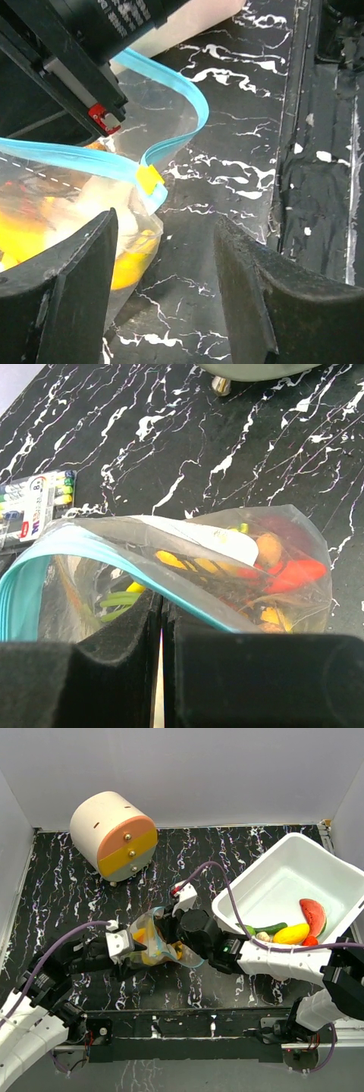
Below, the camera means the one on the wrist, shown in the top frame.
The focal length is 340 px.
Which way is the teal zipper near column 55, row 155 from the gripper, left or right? Left
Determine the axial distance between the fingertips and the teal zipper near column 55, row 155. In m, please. Approx. 0.036 m
